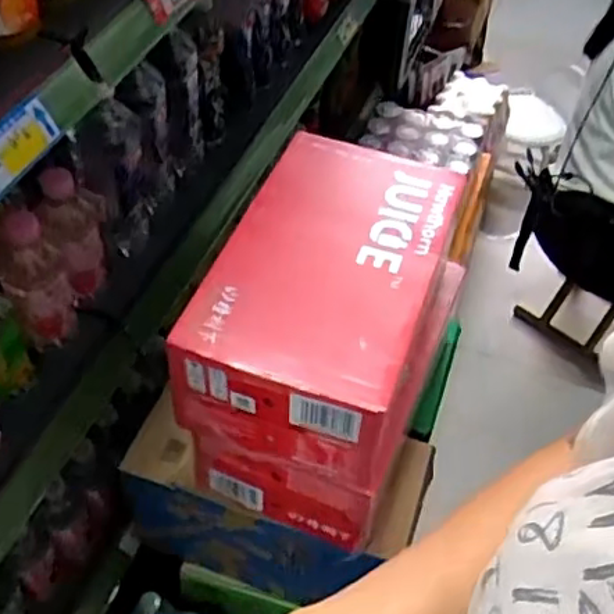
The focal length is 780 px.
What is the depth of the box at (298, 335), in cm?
86.3
